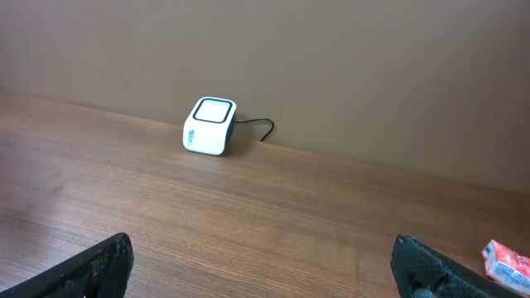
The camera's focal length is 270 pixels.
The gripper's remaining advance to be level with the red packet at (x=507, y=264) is 166 millimeters.
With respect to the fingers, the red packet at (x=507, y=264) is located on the right.
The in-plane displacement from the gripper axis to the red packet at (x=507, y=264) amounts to 296 millimeters right and 191 millimeters down.
